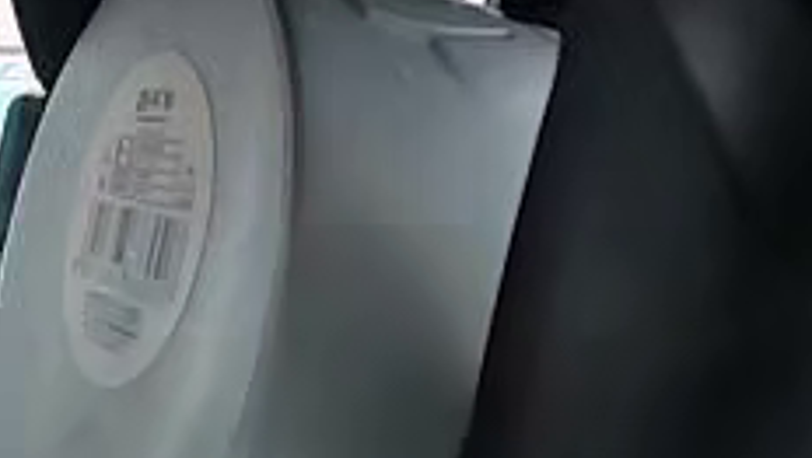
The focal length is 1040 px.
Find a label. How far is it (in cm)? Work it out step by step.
Pixel: (159, 270)
Opposite edges: (110, 387), (171, 54)
Span in the image = sqrt((171 - 110)**2 + (387 - 54)**2) = 339 px
Real span ~ 2.6 cm
Distance from the camera = focal length * real span / span in the image = 1040 * 2.6 / 339 = 8.0 cm
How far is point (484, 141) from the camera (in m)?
0.078
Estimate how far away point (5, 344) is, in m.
0.097
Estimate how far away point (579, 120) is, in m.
0.058
